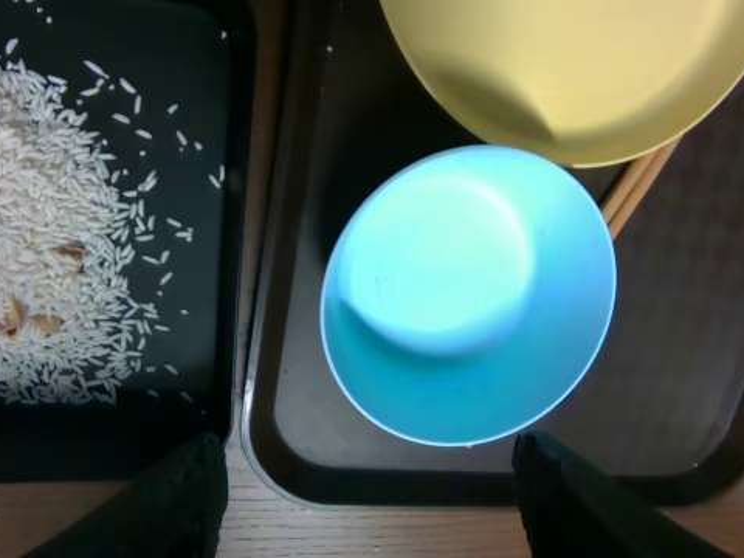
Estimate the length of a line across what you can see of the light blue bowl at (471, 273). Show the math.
True size: about 12.1 cm
Opposite edges: (357, 406), (578, 185)
Size in pixels = sqrt((578 - 357)^2 + (406 - 185)^2) = 313 px
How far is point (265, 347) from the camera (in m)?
0.227
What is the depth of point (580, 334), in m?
0.216
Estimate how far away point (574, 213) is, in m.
0.202
